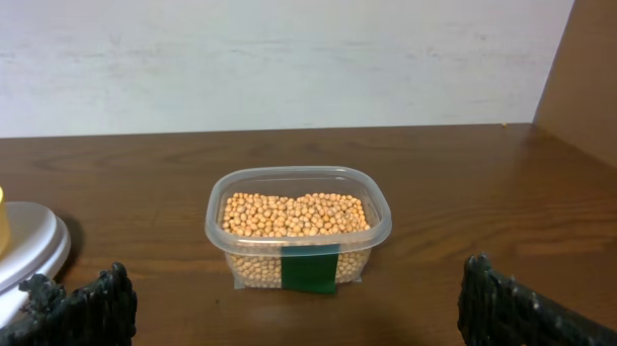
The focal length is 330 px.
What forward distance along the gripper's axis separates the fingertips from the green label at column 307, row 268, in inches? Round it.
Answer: That'd be 6 inches.
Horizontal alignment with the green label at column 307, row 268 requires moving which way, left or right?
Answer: Pretty sure it's right.
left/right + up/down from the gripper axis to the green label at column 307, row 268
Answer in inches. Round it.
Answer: It's 1 inch to the right and 4 inches down in the gripper's frame.
